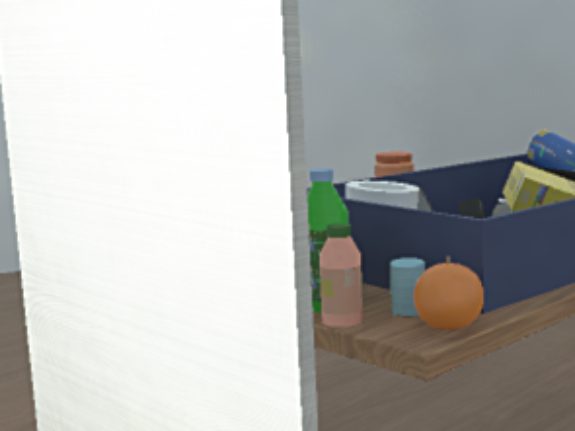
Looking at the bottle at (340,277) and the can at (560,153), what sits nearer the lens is the bottle.
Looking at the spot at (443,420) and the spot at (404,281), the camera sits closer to the spot at (404,281).
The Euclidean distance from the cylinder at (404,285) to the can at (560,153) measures 0.59 metres.
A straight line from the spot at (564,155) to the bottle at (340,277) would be 0.66 metres long.
